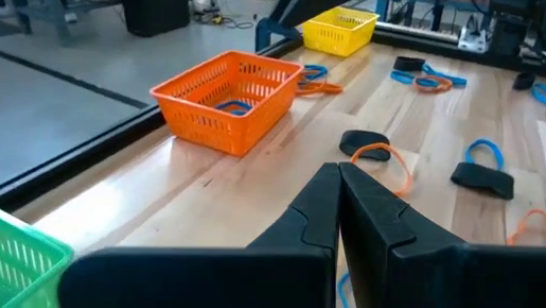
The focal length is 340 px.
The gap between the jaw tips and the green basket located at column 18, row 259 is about 21.3 cm.
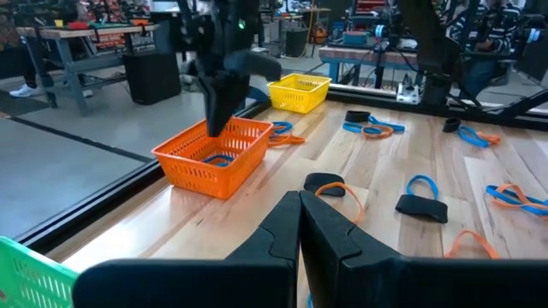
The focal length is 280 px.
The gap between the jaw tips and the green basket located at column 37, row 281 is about 22.8 cm.
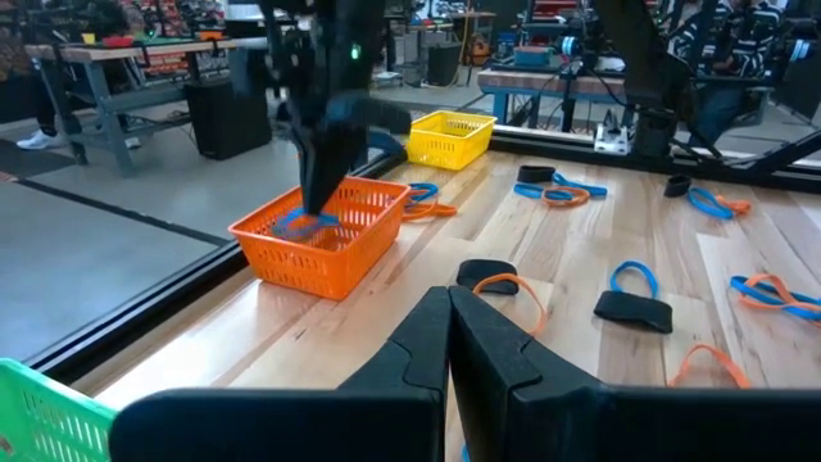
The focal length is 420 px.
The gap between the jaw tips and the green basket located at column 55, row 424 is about 23.0 cm.
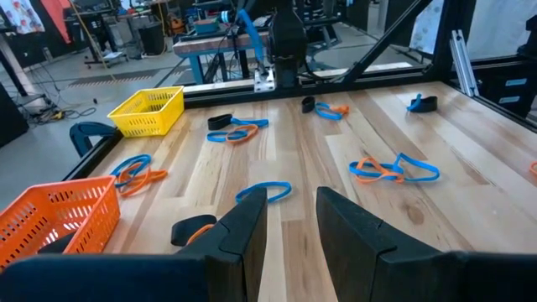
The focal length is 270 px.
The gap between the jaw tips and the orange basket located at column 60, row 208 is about 37.7 cm.
